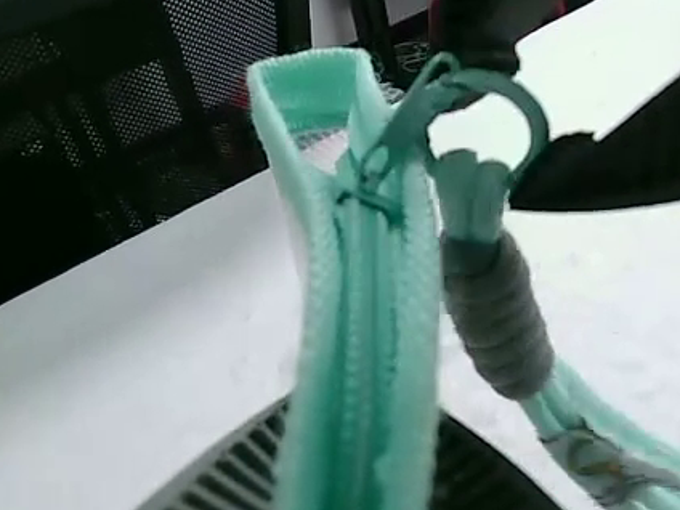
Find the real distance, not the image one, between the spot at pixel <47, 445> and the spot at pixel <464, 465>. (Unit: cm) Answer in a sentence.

The spot at pixel <464, 465> lies at a distance from the spot at pixel <47, 445> of about 37.2 cm.

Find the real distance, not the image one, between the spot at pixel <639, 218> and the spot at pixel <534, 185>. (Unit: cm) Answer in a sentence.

The spot at pixel <534, 185> lies at a distance from the spot at pixel <639, 218> of about 35.5 cm.

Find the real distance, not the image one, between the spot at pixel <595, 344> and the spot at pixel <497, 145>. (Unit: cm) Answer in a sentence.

The spot at pixel <497, 145> lies at a distance from the spot at pixel <595, 344> of about 22.0 cm.

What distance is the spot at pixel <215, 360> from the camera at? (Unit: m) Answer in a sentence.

The distance between the lens and the spot at pixel <215, 360> is 0.438 m.

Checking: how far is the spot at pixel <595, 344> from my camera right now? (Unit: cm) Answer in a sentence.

Along the camera's viewing axis, the spot at pixel <595, 344> is 38.2 cm out.

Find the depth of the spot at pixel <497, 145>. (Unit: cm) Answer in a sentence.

The spot at pixel <497, 145> appears at a camera distance of 55.6 cm.

